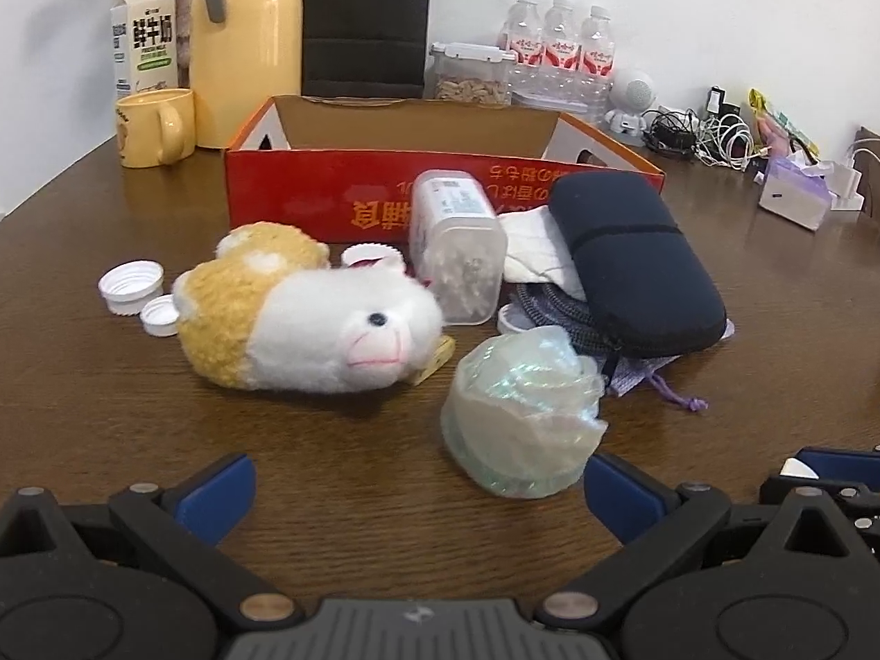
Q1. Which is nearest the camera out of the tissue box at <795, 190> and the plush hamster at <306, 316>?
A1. Should be the plush hamster.

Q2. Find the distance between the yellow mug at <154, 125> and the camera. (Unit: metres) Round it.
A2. It's roughly 0.48 metres from the lens.

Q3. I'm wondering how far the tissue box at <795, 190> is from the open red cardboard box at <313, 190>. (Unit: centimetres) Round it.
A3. I'd say 63 centimetres.

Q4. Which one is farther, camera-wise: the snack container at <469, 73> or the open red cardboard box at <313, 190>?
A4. Looks like the snack container.

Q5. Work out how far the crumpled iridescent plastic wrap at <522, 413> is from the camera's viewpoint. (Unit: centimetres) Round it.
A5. Close to 17 centimetres.

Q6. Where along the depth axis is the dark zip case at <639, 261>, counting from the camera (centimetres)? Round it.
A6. Around 25 centimetres.

